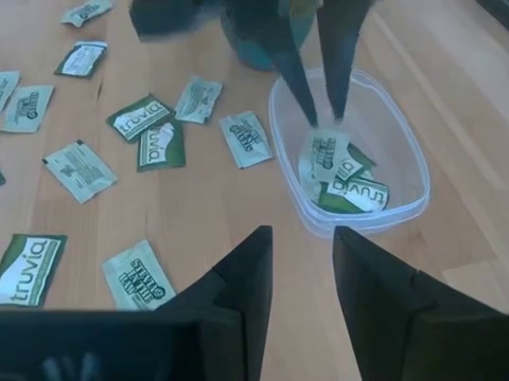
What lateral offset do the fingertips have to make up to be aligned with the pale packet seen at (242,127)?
3.8 cm left
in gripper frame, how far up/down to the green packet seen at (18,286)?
8.3 cm down
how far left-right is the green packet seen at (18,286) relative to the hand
17.8 cm left
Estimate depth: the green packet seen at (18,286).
22.4 cm
